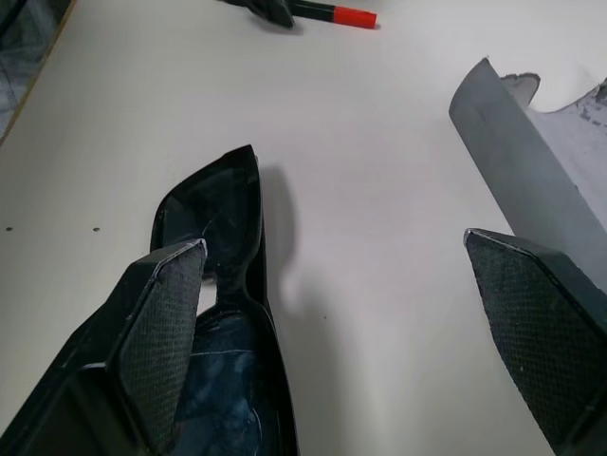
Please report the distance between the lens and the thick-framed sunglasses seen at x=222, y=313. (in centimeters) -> The depth is 12.5 centimeters.
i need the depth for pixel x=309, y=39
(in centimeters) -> I'd estimate 27.0 centimeters.
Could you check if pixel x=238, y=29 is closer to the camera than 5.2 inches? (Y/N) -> N
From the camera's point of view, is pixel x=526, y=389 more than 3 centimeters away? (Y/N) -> Y
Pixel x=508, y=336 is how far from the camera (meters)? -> Its depth is about 0.083 meters.
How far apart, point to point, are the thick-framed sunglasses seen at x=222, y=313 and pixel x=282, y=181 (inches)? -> Best guess: 3.3 inches.
